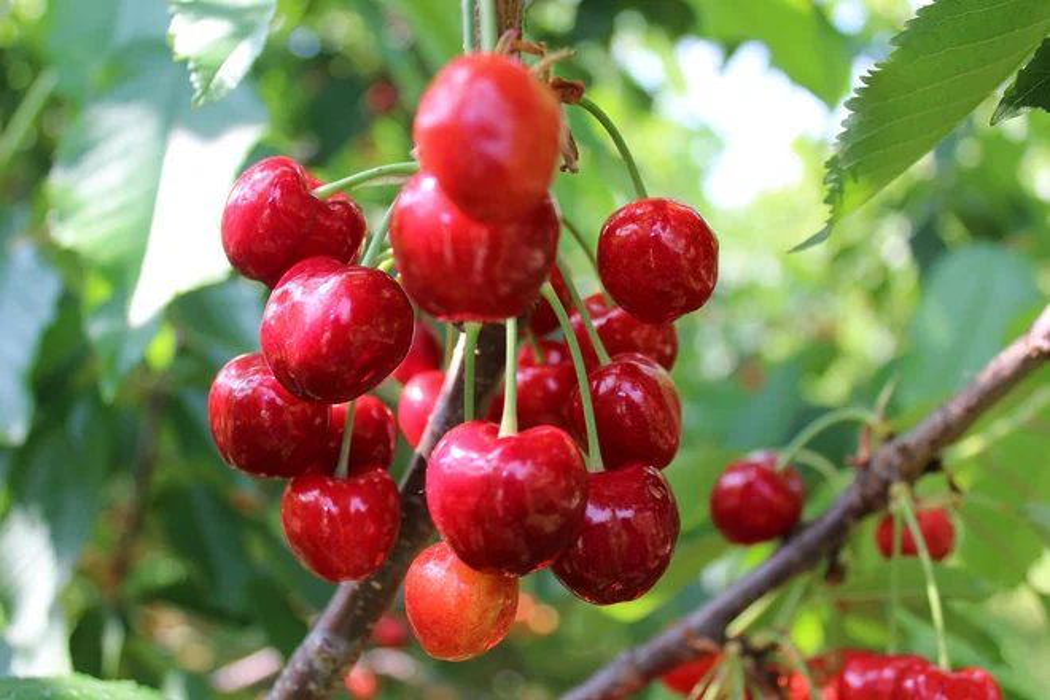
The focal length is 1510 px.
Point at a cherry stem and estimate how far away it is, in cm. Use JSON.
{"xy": [579, 377], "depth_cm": 25.6}
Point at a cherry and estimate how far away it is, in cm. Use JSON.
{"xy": [470, 255], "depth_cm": 20.8}
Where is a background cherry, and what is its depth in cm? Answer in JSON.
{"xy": [334, 330], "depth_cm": 23.6}
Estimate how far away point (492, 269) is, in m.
0.208
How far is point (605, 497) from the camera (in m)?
0.248
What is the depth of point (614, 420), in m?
0.258
